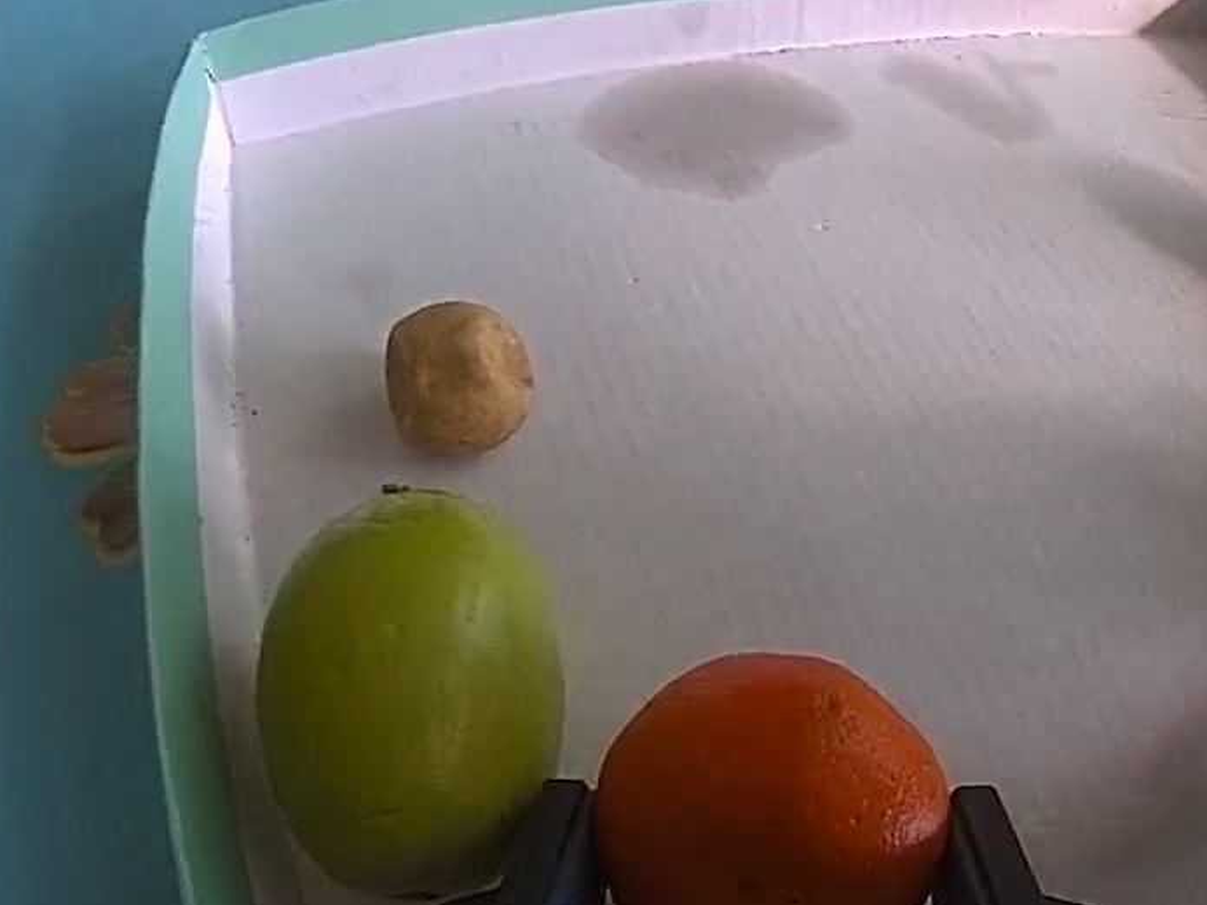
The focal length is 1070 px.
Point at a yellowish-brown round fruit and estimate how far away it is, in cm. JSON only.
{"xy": [461, 374], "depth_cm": 15.6}
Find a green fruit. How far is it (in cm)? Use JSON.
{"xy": [412, 665], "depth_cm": 11.4}
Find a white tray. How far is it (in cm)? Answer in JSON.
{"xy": [897, 262], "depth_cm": 20.8}
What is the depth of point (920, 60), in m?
0.25
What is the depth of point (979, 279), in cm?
20.7
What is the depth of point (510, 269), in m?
0.20
